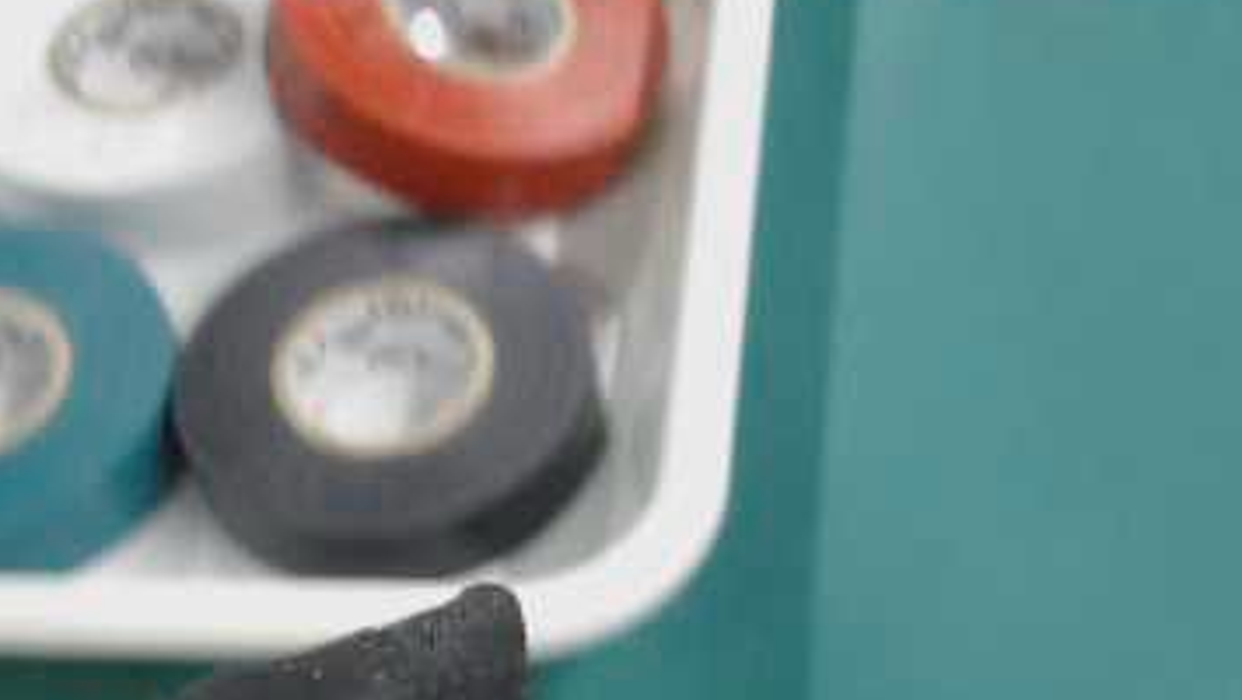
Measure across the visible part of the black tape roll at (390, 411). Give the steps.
Physical span ≈ 7.1 cm
Opposite edges: (176, 397), (596, 397)
Span in pixels = 596 - 176 = 420 px
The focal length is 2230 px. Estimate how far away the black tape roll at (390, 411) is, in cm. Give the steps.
Depth = focal length * physical span / span in pixels = 2230 * 7.1 / 420 = 37.7 cm
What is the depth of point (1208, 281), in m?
0.415
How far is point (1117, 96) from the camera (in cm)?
44.4
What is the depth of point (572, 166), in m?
0.408
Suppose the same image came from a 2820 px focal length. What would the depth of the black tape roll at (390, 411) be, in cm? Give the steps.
Depth = focal length * physical span / span in pixels = 2820 * 7.1 / 420 = 47.7 cm
